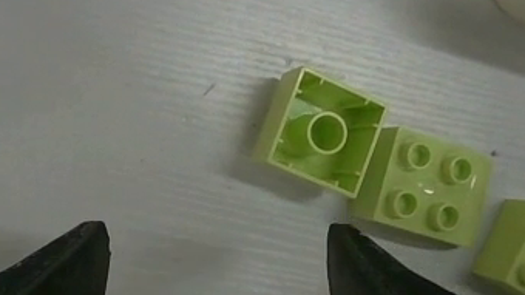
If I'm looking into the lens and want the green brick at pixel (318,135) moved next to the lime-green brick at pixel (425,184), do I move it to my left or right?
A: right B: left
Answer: B
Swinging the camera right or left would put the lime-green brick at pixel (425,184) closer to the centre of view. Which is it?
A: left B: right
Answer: B
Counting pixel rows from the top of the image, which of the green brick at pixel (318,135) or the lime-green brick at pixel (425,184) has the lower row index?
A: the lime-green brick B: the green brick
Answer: B
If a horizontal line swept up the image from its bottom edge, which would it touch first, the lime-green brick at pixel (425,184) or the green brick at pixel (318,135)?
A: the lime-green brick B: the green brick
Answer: A
